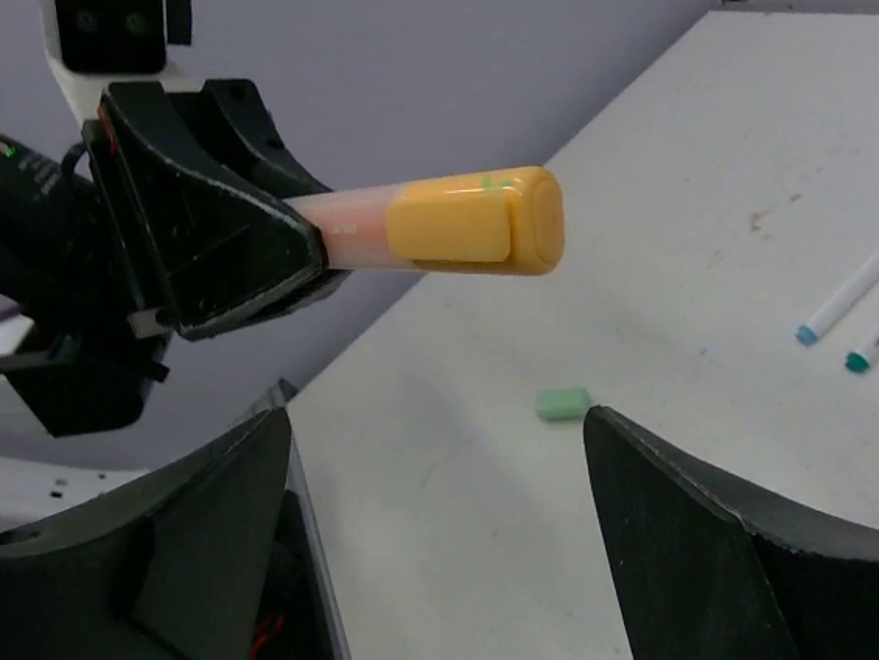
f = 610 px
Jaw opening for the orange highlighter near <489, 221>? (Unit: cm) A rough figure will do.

2

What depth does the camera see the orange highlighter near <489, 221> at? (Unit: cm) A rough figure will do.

13

